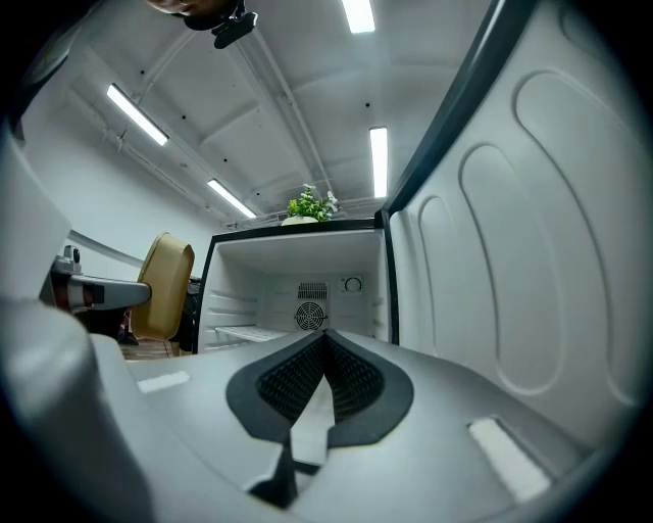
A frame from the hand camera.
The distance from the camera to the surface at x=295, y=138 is 2.04 metres.
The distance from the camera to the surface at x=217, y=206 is 3.17 metres.
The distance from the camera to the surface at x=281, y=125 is 1.74 metres.
